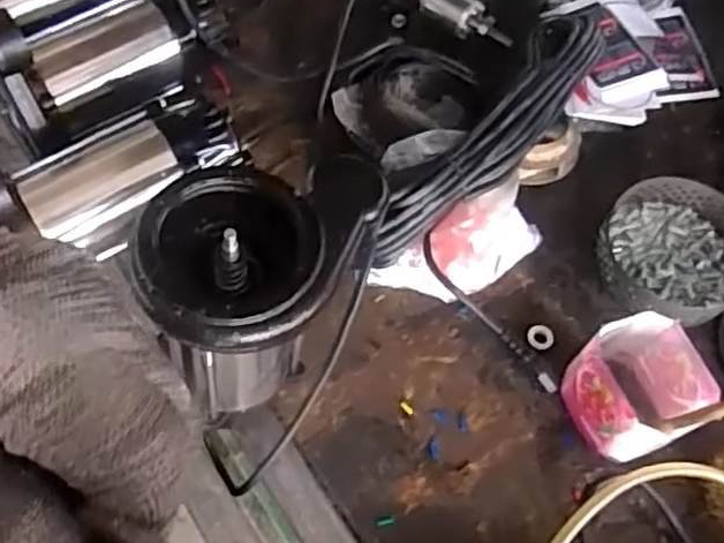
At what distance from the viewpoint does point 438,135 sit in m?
0.69

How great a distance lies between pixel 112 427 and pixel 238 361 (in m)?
0.42

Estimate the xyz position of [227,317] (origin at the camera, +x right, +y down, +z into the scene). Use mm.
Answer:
(-75, 26, 419)

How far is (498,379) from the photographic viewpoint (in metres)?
0.67

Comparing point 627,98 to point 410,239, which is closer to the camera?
point 410,239

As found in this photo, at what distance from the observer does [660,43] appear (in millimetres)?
826

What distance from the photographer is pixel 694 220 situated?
2.430ft

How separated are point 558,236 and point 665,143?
173 millimetres

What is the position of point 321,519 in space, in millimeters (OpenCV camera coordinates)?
(-33, 200, 609)

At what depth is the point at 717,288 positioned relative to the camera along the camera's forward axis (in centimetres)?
70.4

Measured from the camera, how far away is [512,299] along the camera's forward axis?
703 mm

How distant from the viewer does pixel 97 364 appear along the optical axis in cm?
16.3

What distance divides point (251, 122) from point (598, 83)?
359 millimetres

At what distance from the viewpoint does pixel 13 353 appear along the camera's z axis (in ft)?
0.51

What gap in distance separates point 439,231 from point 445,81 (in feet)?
0.65

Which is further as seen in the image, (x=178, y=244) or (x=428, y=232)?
(x=428, y=232)

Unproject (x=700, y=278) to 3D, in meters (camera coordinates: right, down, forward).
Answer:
(0.311, 0.006, 0.712)

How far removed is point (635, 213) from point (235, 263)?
0.44 metres

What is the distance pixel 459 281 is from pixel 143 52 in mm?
372

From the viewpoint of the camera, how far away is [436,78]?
761 mm

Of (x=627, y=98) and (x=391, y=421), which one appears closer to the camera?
(x=391, y=421)

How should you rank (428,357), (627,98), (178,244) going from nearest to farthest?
(178,244) → (428,357) → (627,98)

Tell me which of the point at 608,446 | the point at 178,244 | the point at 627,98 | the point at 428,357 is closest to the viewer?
the point at 178,244
